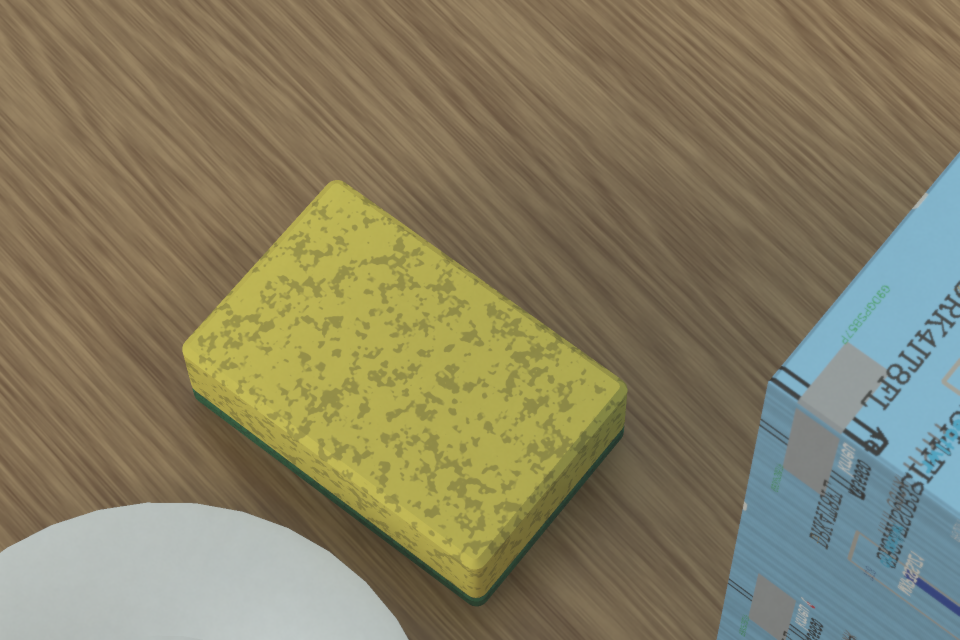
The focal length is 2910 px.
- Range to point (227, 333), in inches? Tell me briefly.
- 29.4 inches from the camera.
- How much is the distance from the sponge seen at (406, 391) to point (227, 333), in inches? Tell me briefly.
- About 1.9 inches.
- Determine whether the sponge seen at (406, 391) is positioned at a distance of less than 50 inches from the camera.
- Yes
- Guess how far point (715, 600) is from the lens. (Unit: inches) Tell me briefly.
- Estimated at 29.5 inches.
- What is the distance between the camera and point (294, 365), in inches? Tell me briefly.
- Maybe 29.2 inches.
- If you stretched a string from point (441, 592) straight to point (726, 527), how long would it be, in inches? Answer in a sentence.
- I get 3.0 inches.
